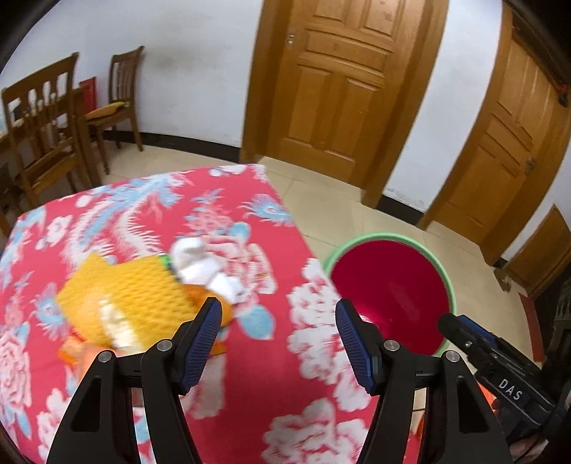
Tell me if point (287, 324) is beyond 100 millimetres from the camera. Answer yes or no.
Yes

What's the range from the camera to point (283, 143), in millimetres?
Around 1500 millimetres

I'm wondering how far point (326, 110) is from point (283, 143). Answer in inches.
Around 16.1 inches

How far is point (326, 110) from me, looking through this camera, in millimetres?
Around 1243 millimetres

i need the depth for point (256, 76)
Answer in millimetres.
Around 1013 millimetres

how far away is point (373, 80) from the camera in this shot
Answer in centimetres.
Around 99.5 centimetres

